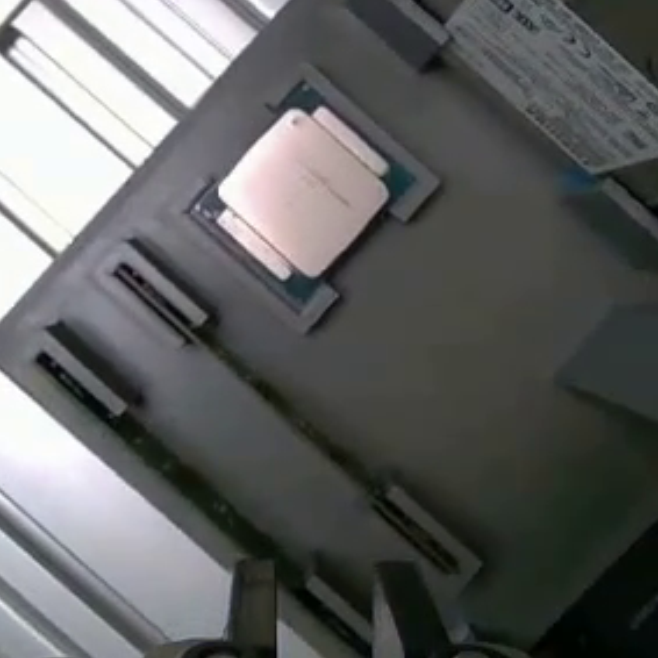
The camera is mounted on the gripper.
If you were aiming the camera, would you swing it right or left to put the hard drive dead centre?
right
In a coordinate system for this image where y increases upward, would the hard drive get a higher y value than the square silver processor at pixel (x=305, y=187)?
yes
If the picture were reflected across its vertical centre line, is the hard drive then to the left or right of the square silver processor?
left
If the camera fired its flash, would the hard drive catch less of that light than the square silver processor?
no
